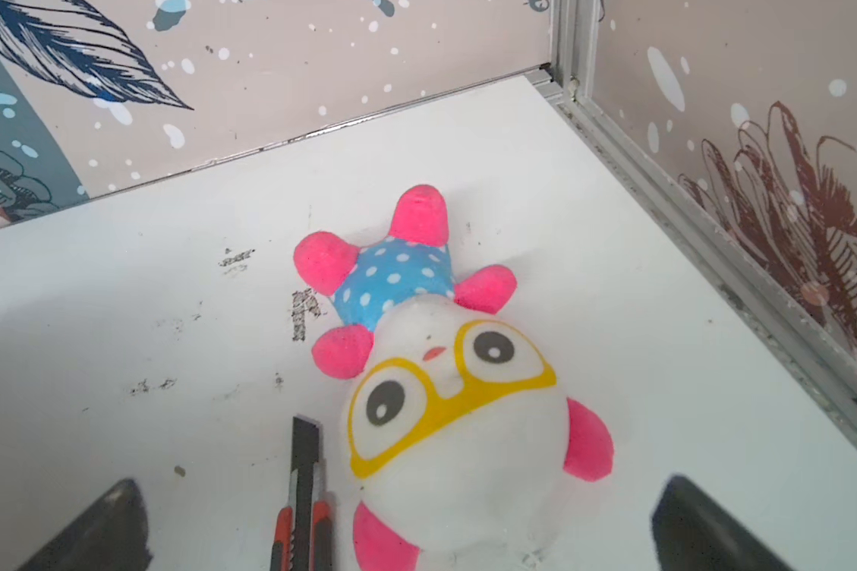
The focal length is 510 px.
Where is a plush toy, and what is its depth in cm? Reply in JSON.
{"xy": [468, 431], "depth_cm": 21.8}
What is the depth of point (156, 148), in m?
0.57
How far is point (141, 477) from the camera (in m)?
0.32
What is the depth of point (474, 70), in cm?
60.5
